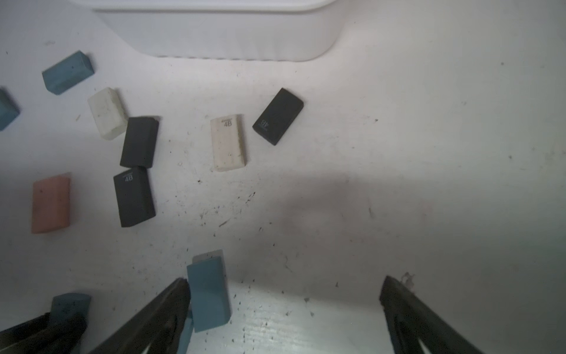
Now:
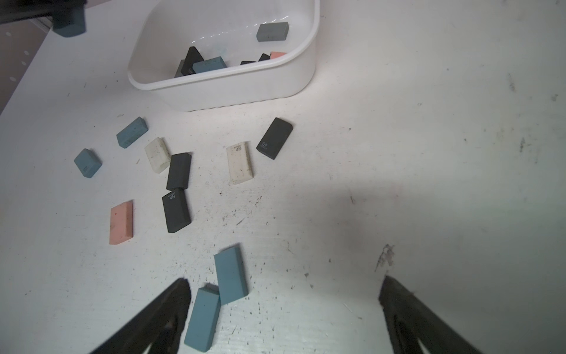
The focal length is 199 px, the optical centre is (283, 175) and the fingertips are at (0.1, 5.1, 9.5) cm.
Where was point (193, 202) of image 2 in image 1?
[159, 188]
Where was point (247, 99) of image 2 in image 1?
[243, 54]
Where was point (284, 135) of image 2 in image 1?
[292, 115]
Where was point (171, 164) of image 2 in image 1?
[128, 130]
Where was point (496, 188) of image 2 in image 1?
[536, 221]
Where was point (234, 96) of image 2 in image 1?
[225, 45]
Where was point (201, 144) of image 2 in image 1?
[173, 108]
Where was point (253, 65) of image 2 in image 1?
[255, 2]
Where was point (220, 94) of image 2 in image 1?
[205, 39]
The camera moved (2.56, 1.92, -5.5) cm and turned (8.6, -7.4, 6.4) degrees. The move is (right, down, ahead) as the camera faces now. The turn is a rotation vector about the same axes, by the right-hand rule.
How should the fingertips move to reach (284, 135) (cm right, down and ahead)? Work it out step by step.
In image 1: (292, 115)
Lens distortion: small
With the camera's turn undone = (292, 115) rotated by (-8.6, 7.4, -6.4) degrees = (312, 144)
Disparity in x = 312 − 284 = 28 px
Pixels from centre = 312 − 283 = 29 px
Depth = (focal length × move right − pixels from centre × move ahead) ÷ disparity = (199 × 2.56 − 29 × (-5.5)) ÷ 28 = (509.44 − (-159.5)) ÷ 28 = 668.94 ÷ 28 = 23.9 cm
Right of the camera ≈ 0.2 cm
Down from the camera ≈ -4.5 cm
Offset = (right, down, depth) − fingertips = (0.2, -4.5, 23.9) − (0.1, 5.1, 9.5) = (0.1, -9.6, 14.4) cm
Would the fingertips close on that exact spot? no
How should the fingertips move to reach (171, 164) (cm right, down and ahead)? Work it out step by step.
In image 1: (128, 130)
Lens distortion: small, but non-square pixels can throw off triangulation
Depth ≈ 26.0 cm
Right of the camera ≈ -14.7 cm
Down from the camera ≈ -1.3 cm
Offset = (right, down, depth) − fingertips = (-14.7, -1.3, 26.0) − (0.1, 5.1, 9.5) = (-14.8, -6.4, 16.5) cm
Would the fingertips close on that exact spot? no
